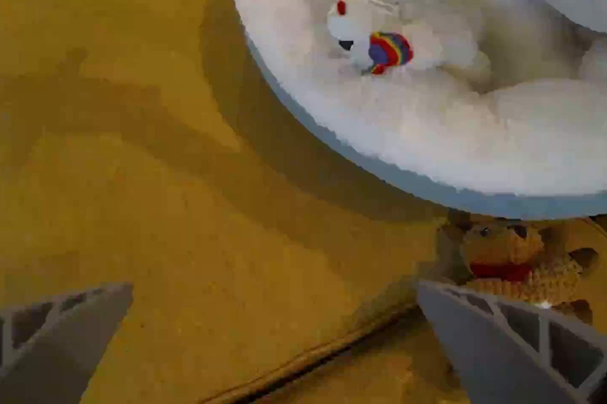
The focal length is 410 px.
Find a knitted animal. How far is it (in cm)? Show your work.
Location: (515, 260)
Endpoints: (448, 240), (582, 278)
Size in pixels = sqrt((582 - 448)^2 + (278 - 240)^2) = 139 px
True size ≈ 12.4 cm
Depth = focal length * true size / size in pixels = 410 * 12.4 / 139 = 36.6 cm
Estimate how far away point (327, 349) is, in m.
0.36
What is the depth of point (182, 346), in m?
0.32
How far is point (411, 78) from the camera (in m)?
0.32
